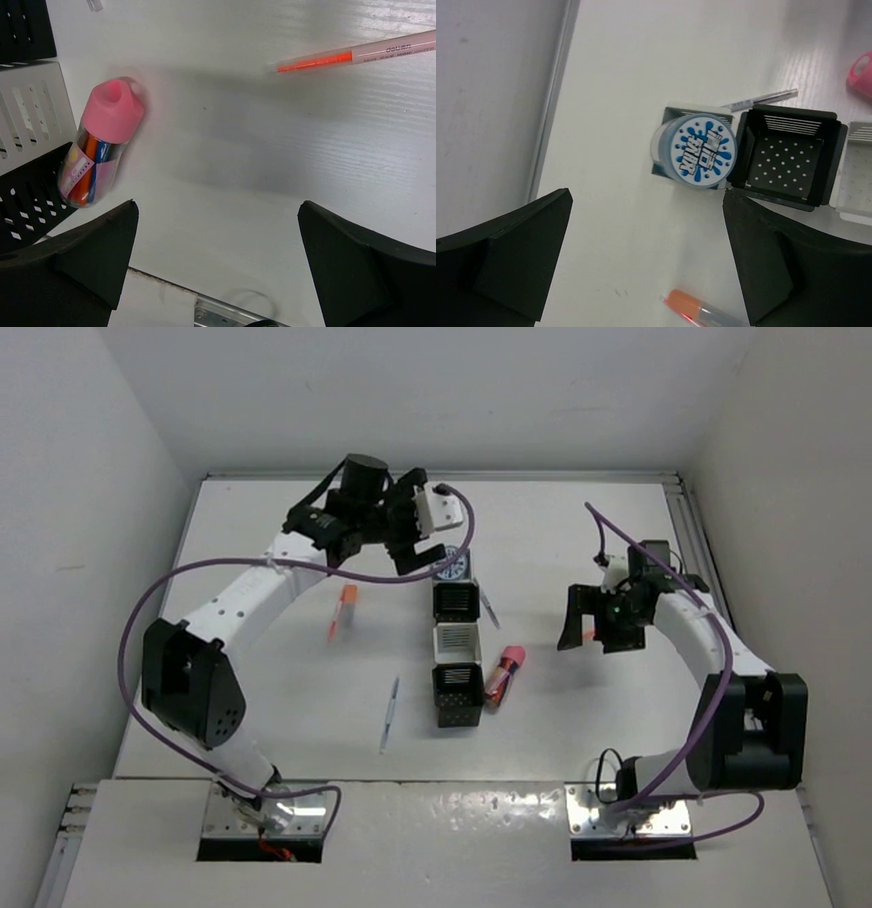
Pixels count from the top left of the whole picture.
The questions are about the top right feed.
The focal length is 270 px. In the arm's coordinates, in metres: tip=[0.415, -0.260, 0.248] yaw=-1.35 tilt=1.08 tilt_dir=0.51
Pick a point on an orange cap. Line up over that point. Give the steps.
Orange cap: at (696, 308)
Going straight down, the gripper lands at: (735, 198)
Gap right in the picture ≈ -0.055 m
Gap up in the picture ≈ -0.143 m
Picture right, in the arm's axes = (cos(yaw), sin(yaw)) = (cos(-1.35), sin(-1.35)) = (0.219, -0.976)
Picture up, in the arm's axes = (-sin(yaw), cos(yaw)) = (0.976, 0.219)
Move = gap right * picture right + gap up * picture up = -0.055 * (0.219, -0.976) + (-0.143) * (0.976, 0.219) = (-0.152, 0.022) m
Target = tip + move = (0.415, -0.260) + (-0.152, 0.022) = (0.263, -0.238) m
Length of the move = sqrt((-0.152)^2 + 0.022^2) = 0.154 m
Lined up to begin with (within 0.02 m)? 0.154 >= 0.02, so no
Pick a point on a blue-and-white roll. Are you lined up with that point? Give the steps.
Blue-and-white roll: at (701, 149)
Going straight down, the gripper lands at: (735, 198)
Gap right in the picture ≈ 0.004 m
Gap up in the picture ≈ 0.041 m
Picture right, in the arm's axes = (cos(yaw), sin(yaw)) = (cos(-1.35), sin(-1.35)) = (0.219, -0.976)
Picture up, in the arm's axes = (-sin(yaw), cos(yaw)) = (0.976, 0.219)
Move = gap right * picture right + gap up * picture up = 0.004 * (0.219, -0.976) + 0.041 * (0.976, 0.219) = (0.041, 0.005) m
Target = tip + move = (0.415, -0.260) + (0.041, 0.005) = (0.456, -0.255) m
Length of the move = sqrt(0.041^2 + 0.005^2) = 0.041 m
Lined up (within 0.02 m)? 0.041 >= 0.02, so no
